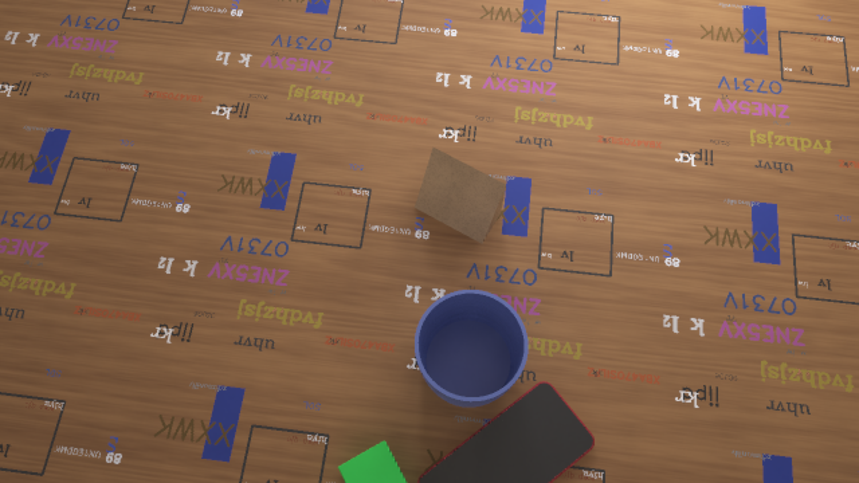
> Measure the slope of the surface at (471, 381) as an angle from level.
0°
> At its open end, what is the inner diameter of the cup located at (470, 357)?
92 millimeters
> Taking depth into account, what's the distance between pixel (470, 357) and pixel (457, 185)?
169 millimeters
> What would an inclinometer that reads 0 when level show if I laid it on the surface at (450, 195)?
60°
